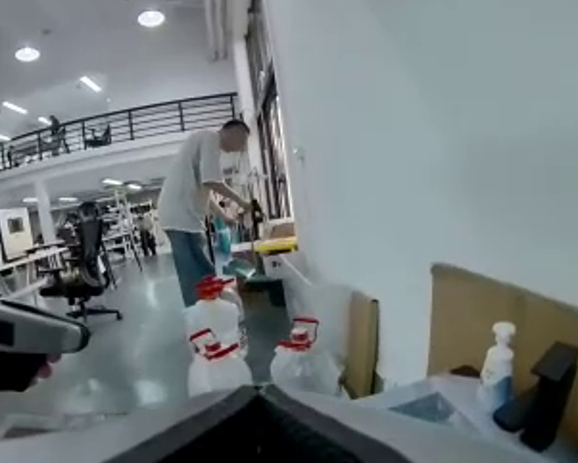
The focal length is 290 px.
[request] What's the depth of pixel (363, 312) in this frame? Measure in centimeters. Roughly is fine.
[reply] 122 centimeters
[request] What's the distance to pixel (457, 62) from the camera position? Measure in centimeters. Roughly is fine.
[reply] 59 centimeters
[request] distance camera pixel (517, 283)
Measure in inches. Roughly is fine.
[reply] 20 inches
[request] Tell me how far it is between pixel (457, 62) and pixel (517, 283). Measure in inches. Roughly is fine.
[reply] 20 inches
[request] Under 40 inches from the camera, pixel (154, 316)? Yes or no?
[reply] No
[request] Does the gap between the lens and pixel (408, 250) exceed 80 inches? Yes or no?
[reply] No
